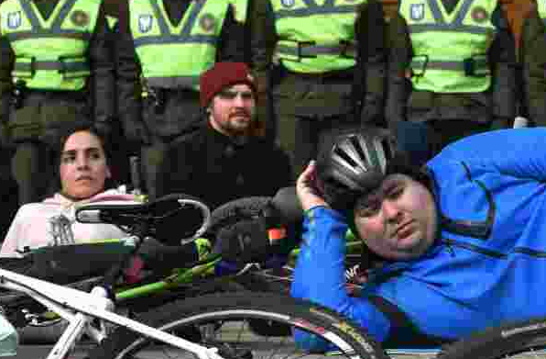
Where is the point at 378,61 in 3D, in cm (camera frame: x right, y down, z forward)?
(60, -67, 1000)

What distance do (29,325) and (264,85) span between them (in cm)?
412

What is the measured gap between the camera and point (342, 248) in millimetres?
5911

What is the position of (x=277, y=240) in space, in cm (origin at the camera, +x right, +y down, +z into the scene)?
(2, 22, 641)

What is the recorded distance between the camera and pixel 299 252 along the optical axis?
636 centimetres

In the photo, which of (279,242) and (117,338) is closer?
(117,338)

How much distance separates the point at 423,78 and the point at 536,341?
207 inches

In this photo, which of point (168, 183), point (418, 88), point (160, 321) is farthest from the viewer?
point (418, 88)

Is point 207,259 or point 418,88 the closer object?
point 207,259

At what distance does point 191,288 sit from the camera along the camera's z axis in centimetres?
659

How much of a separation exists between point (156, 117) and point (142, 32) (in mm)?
516

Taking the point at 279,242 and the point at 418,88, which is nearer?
the point at 279,242

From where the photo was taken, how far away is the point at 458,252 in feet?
19.1

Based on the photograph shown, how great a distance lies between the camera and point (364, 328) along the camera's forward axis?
5.58m

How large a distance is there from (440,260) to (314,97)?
13.4 ft

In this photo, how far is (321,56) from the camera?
993cm

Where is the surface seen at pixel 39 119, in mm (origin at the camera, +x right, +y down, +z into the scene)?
(-1319, -337, 9939)

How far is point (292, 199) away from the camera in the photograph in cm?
625

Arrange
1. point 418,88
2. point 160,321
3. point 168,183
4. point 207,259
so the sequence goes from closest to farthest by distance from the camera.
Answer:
point 160,321 < point 207,259 < point 168,183 < point 418,88

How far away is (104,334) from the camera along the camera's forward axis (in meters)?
5.57

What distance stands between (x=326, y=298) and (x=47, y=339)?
1237 millimetres

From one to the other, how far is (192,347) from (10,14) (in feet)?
17.0

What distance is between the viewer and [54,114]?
993cm
